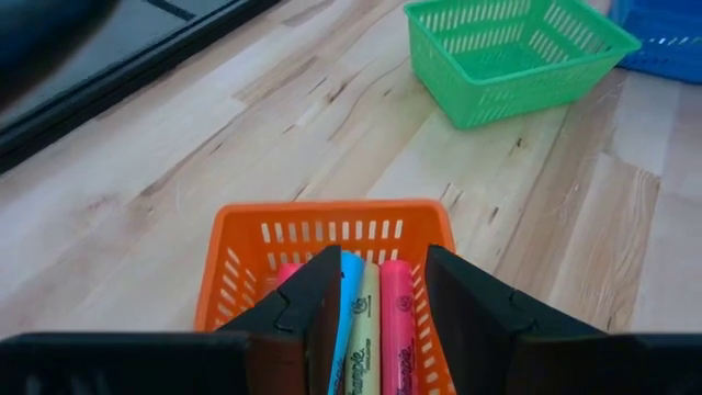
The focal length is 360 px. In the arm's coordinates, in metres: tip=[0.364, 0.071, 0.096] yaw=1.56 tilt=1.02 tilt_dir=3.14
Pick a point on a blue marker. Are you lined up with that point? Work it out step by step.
Blue marker: at (352, 262)
Going straight down, the gripper lands at: (376, 344)
Gap right in the picture ≈ -0.011 m
Gap up in the picture ≈ 0.036 m
Picture right, in the arm's axes = (cos(yaw), sin(yaw)) = (cos(1.56), sin(1.56)) = (0.011, 1.000)
Picture up, in the arm's axes = (-sin(yaw), cos(yaw)) = (-1.000, 0.011)
Move = gap right · picture right + gap up · picture up = -0.011 · (0.011, 1.000) + 0.036 · (-1.000, 0.011) = (-0.036, -0.011) m
New position = tip + move = (0.364, 0.071) + (-0.036, -0.011) = (0.328, 0.060) m
Distance to move = √((-0.036)² + (-0.011)²) = 0.038 m
Lined up (within 0.02 m)? 0.038 ≥ 0.02, so no
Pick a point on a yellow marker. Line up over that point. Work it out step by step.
Yellow marker: at (366, 368)
Going straight down, the gripper lands at: (376, 344)
Gap right in the picture ≈ -0.005 m
Gap up in the picture ≈ -0.010 m
Picture right, in the arm's axes = (cos(yaw), sin(yaw)) = (cos(1.56), sin(1.56)) = (0.011, 1.000)
Picture up, in the arm's axes = (-sin(yaw), cos(yaw)) = (-1.000, 0.011)
Move = gap right · picture right + gap up · picture up = -0.005 · (0.011, 1.000) + (-0.010) · (-1.000, 0.011) = (0.010, -0.005) m
New position = tip + move = (0.364, 0.071) + (0.010, -0.005) = (0.374, 0.066) m
Distance to move = √(0.010² + (-0.005)²) = 0.011 m
Lined up before the move (within 0.02 m)? 0.011 < 0.02, so yes
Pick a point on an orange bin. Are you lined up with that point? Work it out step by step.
Orange bin: at (267, 235)
Going straight down, the gripper lands at: (376, 344)
Gap right in the picture ≈ -0.057 m
Gap up in the picture ≈ 0.049 m
Picture right, in the arm's axes = (cos(yaw), sin(yaw)) = (cos(1.56), sin(1.56)) = (0.011, 1.000)
Picture up, in the arm's axes = (-sin(yaw), cos(yaw)) = (-1.000, 0.011)
Move = gap right · picture right + gap up · picture up = -0.057 · (0.011, 1.000) + 0.049 · (-1.000, 0.011) = (-0.050, -0.056) m
New position = tip + move = (0.364, 0.071) + (-0.050, -0.056) = (0.314, 0.015) m
Distance to move = √((-0.050)² + (-0.056)²) = 0.075 m
Lined up (within 0.02 m)? 0.075 ≥ 0.02, so no
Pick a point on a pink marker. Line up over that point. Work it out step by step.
Pink marker: at (396, 273)
Going straight down, the gripper lands at: (376, 344)
Gap right in the picture ≈ 0.012 m
Gap up in the picture ≈ 0.037 m
Picture right, in the arm's axes = (cos(yaw), sin(yaw)) = (cos(1.56), sin(1.56)) = (0.011, 1.000)
Picture up, in the arm's axes = (-sin(yaw), cos(yaw)) = (-1.000, 0.011)
Move = gap right · picture right + gap up · picture up = 0.012 · (0.011, 1.000) + 0.037 · (-1.000, 0.011) = (-0.037, 0.012) m
New position = tip + move = (0.364, 0.071) + (-0.037, 0.012) = (0.327, 0.083) m
Distance to move = √((-0.037)² + 0.012²) = 0.039 m
Lined up before the move (within 0.02 m)? 0.039 ≥ 0.02, so no
